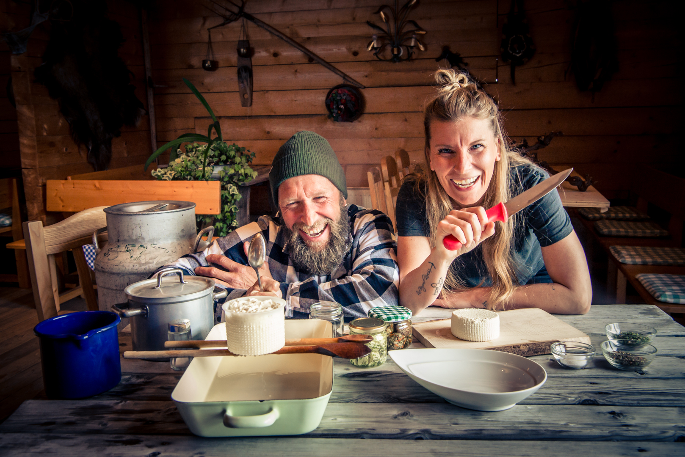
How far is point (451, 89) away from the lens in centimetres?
149

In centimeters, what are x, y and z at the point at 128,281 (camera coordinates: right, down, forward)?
(-71, 18, 155)

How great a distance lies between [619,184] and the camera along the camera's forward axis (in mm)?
4086

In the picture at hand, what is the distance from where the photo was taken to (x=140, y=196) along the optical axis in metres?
2.79

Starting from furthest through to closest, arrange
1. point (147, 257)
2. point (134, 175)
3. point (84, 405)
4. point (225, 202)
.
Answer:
point (134, 175) → point (225, 202) → point (147, 257) → point (84, 405)

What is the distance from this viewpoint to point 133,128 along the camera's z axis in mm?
4508

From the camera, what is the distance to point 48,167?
3.53m

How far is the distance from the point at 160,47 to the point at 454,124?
414 cm

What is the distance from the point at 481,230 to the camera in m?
1.15

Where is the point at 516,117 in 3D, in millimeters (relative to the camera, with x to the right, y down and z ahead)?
(1553, -989, 4160)

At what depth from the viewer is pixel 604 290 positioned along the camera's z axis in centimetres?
360

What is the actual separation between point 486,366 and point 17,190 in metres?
4.15

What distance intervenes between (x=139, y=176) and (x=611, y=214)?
13.1 ft

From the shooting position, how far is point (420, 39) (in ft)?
13.7

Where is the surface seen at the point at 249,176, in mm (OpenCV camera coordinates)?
(-625, -353, 3143)

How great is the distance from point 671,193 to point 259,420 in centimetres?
309

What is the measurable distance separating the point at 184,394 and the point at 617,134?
430 centimetres

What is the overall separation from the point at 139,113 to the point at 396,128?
2468mm

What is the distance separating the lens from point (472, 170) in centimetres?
145

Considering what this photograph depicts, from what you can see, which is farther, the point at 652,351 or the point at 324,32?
the point at 324,32

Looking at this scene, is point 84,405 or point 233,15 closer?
point 84,405

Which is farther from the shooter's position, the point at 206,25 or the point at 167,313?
the point at 206,25

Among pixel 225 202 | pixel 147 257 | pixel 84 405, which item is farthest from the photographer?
pixel 225 202
